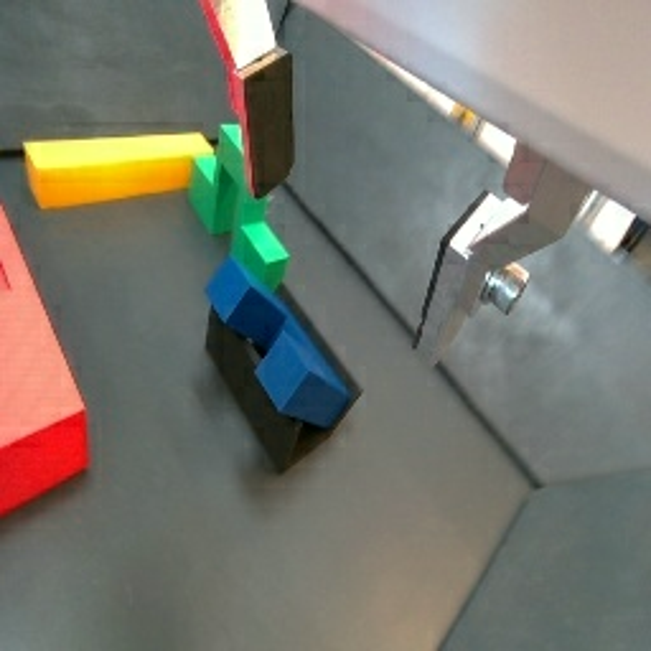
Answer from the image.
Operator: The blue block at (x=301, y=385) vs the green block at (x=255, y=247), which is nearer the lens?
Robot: the blue block
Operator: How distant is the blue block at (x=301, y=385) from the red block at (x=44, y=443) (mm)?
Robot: ~157 mm
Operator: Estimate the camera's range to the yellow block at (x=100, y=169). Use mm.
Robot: ~422 mm
